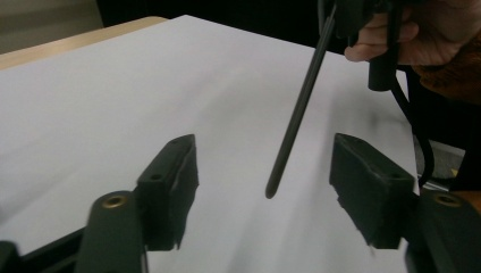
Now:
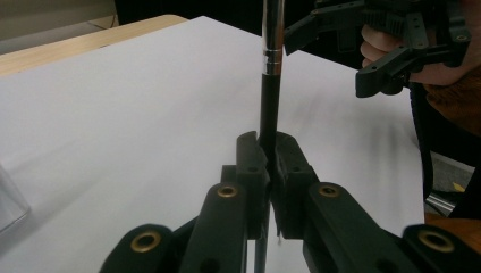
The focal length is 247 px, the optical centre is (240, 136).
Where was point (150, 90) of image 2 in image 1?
[129, 84]
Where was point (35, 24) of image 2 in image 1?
[21, 40]
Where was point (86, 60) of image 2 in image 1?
[64, 60]
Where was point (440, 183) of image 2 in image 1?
[439, 171]
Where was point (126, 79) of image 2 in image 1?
[105, 75]
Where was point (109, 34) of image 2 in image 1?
[91, 36]
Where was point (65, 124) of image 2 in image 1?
[38, 120]
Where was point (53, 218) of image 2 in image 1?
[20, 212]
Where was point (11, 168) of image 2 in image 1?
out of view
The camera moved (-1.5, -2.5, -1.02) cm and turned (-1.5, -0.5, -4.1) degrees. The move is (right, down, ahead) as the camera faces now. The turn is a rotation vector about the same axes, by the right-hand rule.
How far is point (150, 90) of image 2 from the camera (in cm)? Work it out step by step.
Same point in image 1: (129, 84)
Lens distortion: small
With the camera's turn undone = (129, 84) rotated by (1.5, 0.5, 4.1) degrees = (135, 70)
Parallax in y = 70 - 90 = -20 px
Pixels from centre = 70 - 136 = -66 px
Depth = (focal length × move down - pixels from centre × move ahead) / parallax = (247 × (-2.5) - (-66) × (-1.02)) / (-20) = (-617.5 - 67.32) / (-20) = -684.82 / (-20) = 34.2 cm
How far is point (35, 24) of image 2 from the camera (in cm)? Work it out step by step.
Same point in image 1: (21, 40)
Lens distortion: small
With the camera's turn undone = (21, 40) rotated by (1.5, 0.5, 4.1) degrees = (30, 18)
Parallax in y = 18 - 24 = -6 px, too small to triangulate
Depth by eye ≈ 125.1 cm
